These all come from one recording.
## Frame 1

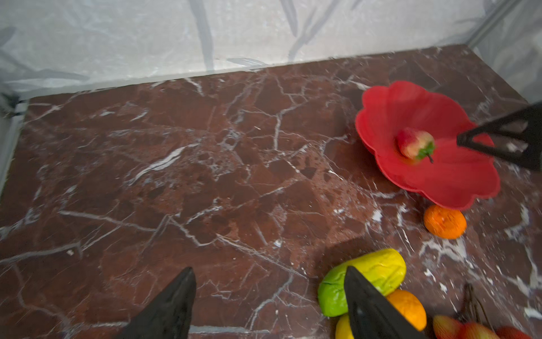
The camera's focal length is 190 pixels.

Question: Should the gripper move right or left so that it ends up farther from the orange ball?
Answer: left

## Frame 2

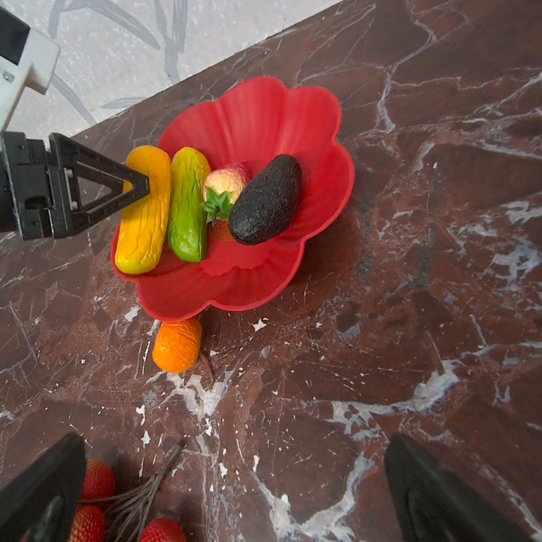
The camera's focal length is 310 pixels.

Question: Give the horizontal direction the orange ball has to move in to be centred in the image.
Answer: right

